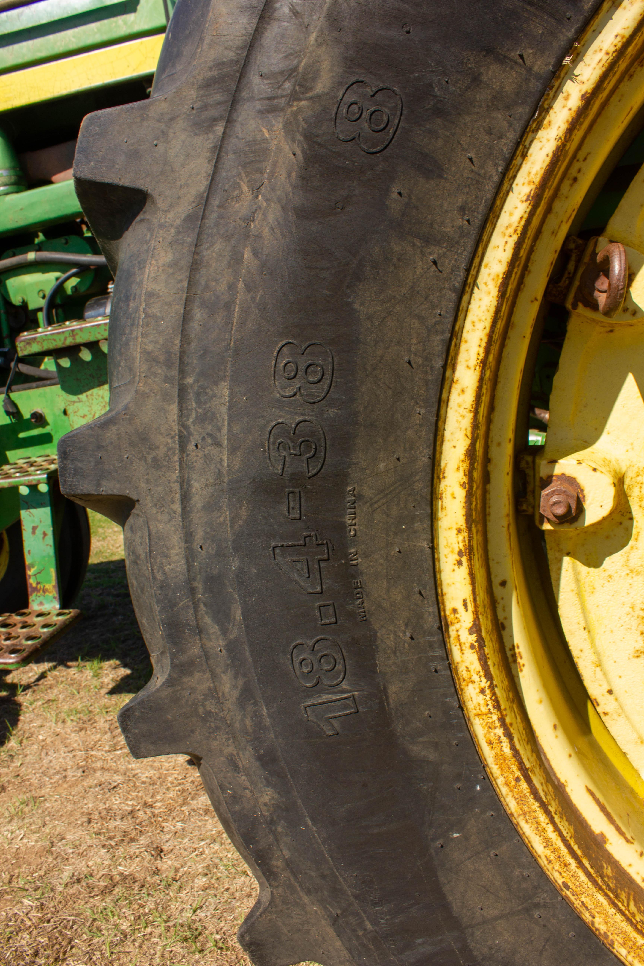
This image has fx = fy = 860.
> Planning a pinch grasp: is the number 8 embossed marking near (303, 371) narrower than the 8 cm finger gap? Write 1 for yes and 0 for no.
1
> what is distance of the rusted bolt near (606, 279) to the camera
Use centimeters.
68.2 cm
> What's the camera depth reading for the number 8 embossed marking near (303, 371)? Use centimeters.
66.0 cm
